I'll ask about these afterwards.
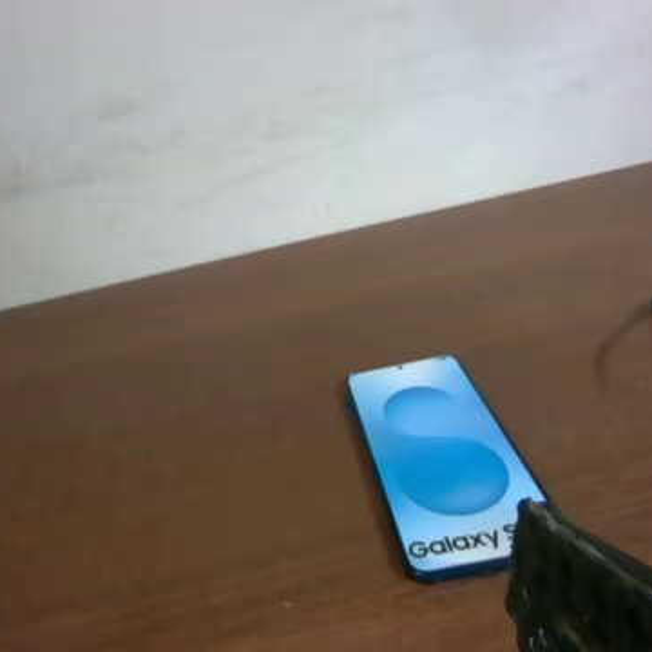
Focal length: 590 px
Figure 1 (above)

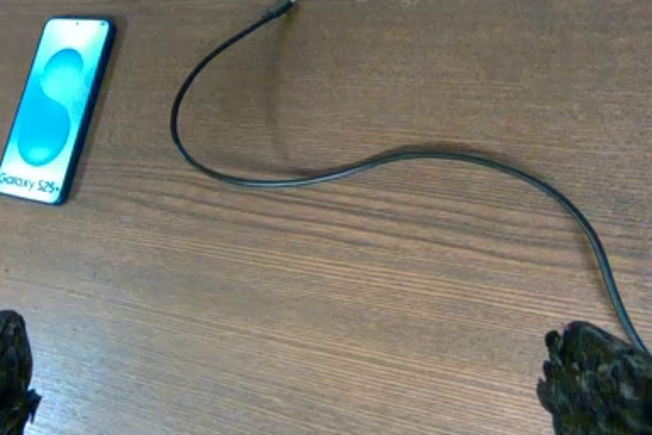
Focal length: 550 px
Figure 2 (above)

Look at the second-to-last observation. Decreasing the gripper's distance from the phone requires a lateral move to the right.
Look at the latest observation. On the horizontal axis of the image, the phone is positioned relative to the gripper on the left.
